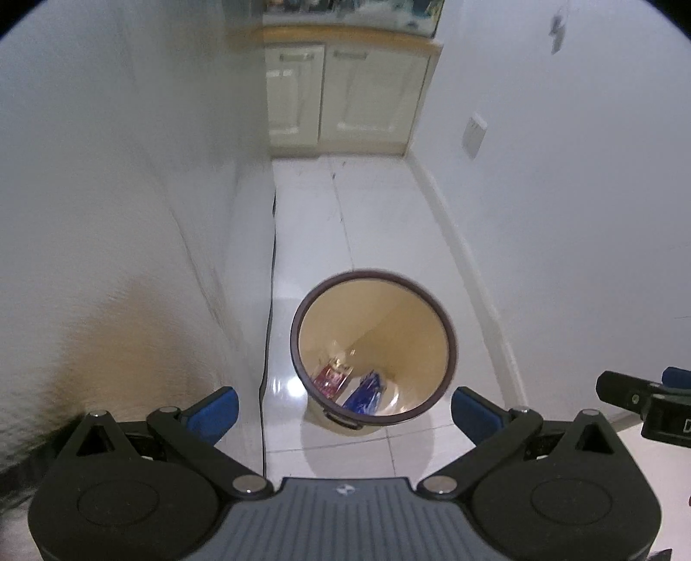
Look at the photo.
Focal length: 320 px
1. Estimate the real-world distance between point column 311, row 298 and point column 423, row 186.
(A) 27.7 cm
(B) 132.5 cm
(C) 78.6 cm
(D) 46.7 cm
(C)
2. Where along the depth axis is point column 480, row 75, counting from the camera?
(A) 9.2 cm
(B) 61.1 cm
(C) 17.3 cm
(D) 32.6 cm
(B)
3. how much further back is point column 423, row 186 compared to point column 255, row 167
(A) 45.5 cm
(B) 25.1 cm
(A)
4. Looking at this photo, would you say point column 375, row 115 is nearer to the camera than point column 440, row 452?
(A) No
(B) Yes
(A)
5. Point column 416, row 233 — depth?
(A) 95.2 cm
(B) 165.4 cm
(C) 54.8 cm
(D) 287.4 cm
(A)
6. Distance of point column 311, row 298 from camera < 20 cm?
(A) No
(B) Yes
(A)
